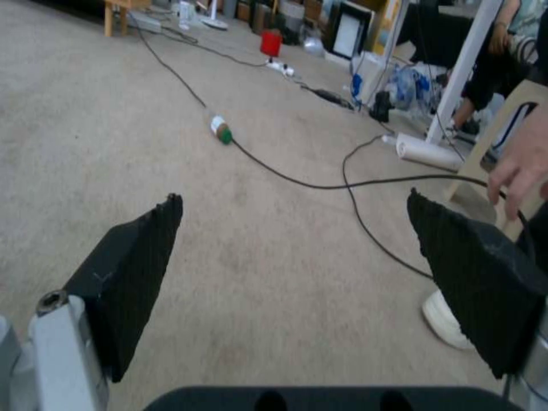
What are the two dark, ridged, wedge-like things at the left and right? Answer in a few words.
The gripper's fingers

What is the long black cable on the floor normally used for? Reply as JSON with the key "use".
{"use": "carrying electrical power or signals"}

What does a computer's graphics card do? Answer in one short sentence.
It processes and produces the images shown on the screen.

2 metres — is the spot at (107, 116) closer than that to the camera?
Yes.

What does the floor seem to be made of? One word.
Concrete

